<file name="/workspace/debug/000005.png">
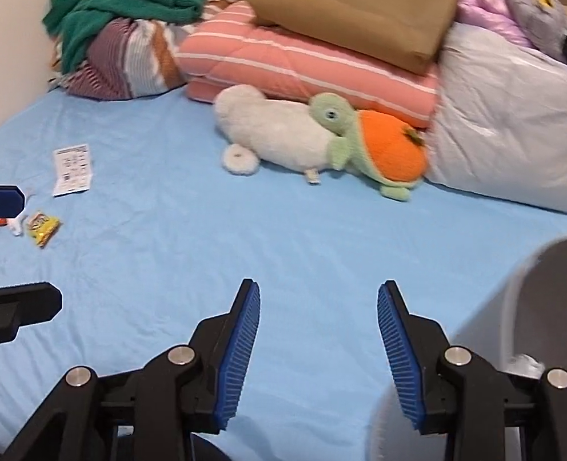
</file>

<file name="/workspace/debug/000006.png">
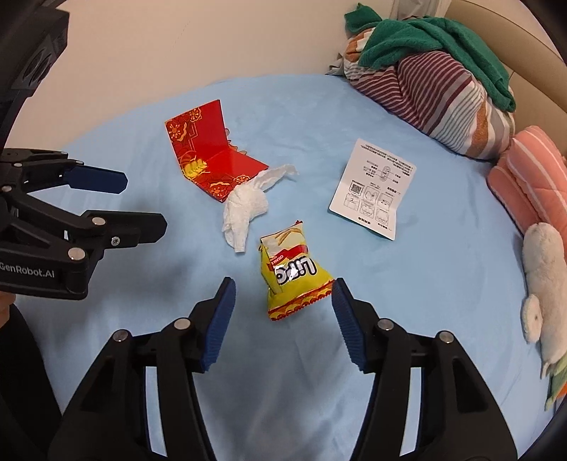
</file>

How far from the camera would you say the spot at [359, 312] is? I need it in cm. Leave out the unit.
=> 8.7
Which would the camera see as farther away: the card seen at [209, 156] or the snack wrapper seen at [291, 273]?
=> card
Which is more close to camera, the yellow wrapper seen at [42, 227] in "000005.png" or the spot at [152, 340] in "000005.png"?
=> spot at [152, 340] in "000005.png"
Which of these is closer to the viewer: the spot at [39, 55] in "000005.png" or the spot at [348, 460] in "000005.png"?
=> spot at [348, 460] in "000005.png"
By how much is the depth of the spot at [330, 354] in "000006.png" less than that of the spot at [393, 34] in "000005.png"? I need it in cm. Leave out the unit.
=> 39.2
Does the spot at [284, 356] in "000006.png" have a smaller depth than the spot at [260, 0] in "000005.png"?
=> yes
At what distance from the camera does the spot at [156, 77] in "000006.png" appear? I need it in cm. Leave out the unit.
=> 43.2
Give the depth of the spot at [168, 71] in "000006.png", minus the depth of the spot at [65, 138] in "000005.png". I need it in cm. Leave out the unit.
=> -33.1
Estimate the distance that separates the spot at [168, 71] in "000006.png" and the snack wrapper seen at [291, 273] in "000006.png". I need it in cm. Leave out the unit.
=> 64.0
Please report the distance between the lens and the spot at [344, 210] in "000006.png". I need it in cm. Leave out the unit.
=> 25.0
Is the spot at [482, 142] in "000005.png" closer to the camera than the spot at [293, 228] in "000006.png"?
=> no
